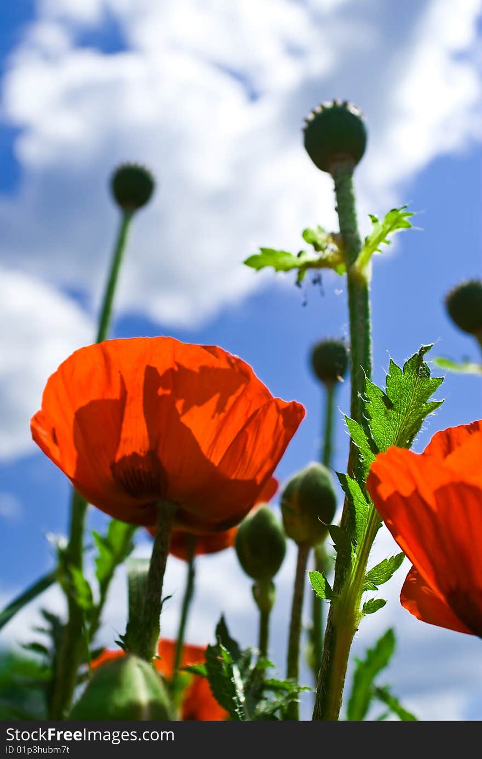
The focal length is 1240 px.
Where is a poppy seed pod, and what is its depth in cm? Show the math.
Location: (124, 693)
Edge pixels: (79, 699), (164, 688)
Size in the image = √((164 − 79)² + (699 − 688)²) = 86 px
True size ≈ 2.6 cm
Distance = focal length × true size / size in the image = 1240 × 2.6 / 86 = 37.5 cm
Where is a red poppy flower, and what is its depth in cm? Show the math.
Location: (163, 430)
Edge pixels: (40, 410), (283, 451)
Size in the image = √((283 − 40)² + (451 − 410)²) = 246 px
True size ≈ 10.3 cm
Distance = focal length × true size / size in the image = 1240 × 10.3 / 246 = 51.9 cm
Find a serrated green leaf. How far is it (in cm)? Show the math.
Location: (401, 402)
Edge pixels: (378, 449), (430, 345)
Size in the image = √((430 − 378)² + (449 − 345)²) = 116 px
True size ≈ 4.3 cm
Distance = focal length × true size / size in the image = 1240 × 4.3 / 116 = 46.0 cm
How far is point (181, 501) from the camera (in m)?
0.528
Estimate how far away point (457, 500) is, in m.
0.421
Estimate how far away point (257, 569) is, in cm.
66.3
